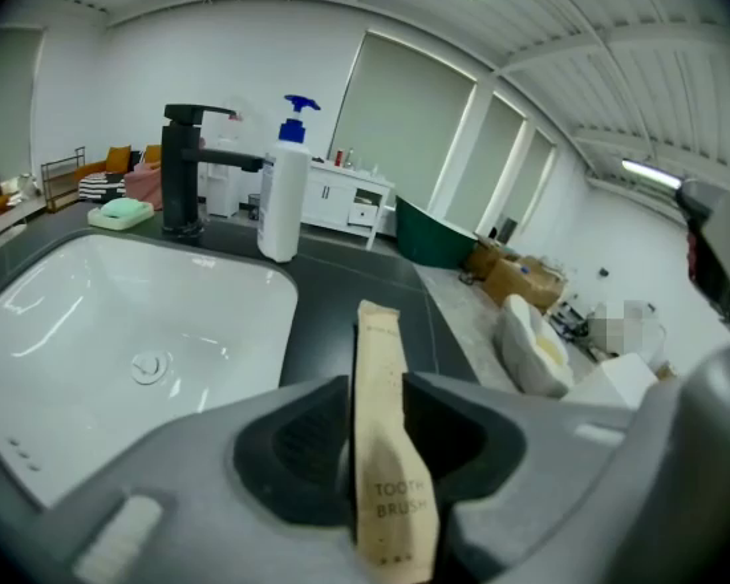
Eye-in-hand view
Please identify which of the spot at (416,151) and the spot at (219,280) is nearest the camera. In the comparison between the spot at (416,151) and the spot at (219,280), the closer to the camera is the spot at (219,280).
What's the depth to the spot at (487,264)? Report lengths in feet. The spot at (487,264) appears at a camera distance of 7.3 ft.
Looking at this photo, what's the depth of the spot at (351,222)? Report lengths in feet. The picture puts the spot at (351,222) at a depth of 6.6 ft.
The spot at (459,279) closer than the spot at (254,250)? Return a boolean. False
